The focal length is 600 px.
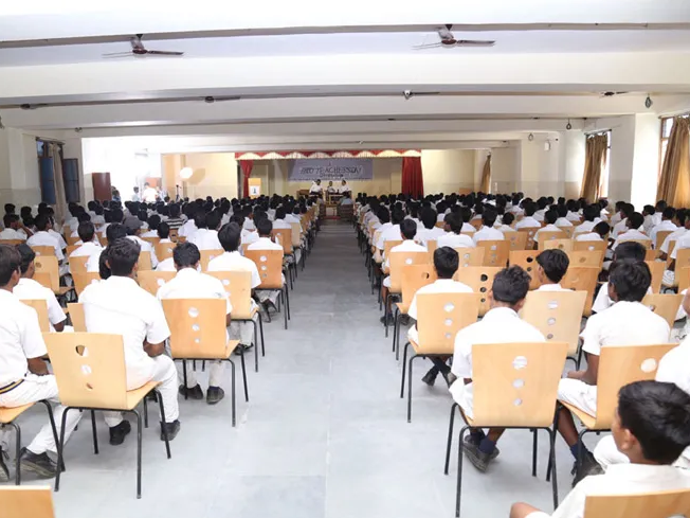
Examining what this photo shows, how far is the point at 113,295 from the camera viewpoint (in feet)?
9.83

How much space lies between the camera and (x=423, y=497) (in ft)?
9.27

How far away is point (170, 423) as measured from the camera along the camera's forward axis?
3419 millimetres

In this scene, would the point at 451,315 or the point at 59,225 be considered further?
the point at 59,225

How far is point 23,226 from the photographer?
8724 millimetres

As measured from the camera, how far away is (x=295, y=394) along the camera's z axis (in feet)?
13.6

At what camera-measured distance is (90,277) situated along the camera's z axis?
4.84 m

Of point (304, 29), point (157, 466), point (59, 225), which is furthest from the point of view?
point (59, 225)

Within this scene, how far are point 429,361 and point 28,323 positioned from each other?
10.1 feet

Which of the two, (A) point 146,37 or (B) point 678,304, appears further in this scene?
(A) point 146,37

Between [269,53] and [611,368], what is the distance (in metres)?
6.18

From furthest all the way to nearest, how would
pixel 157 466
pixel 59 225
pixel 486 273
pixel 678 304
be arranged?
pixel 59 225, pixel 486 273, pixel 678 304, pixel 157 466

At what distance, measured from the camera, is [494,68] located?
784 cm

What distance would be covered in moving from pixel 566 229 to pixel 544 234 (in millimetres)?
1363

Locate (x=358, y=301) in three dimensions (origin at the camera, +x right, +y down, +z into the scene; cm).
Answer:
(16, 51, 725)

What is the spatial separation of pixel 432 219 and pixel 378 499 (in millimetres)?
4675

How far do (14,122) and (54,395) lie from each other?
421 inches

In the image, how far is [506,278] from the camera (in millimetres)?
2908

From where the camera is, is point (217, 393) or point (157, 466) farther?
point (217, 393)

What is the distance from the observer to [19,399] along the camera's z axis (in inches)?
109

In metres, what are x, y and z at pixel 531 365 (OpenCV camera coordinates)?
(0.77, 0.44, 2.51)

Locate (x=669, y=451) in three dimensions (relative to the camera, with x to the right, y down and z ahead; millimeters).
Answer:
(808, 481, 1534)

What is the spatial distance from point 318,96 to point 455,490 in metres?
8.81
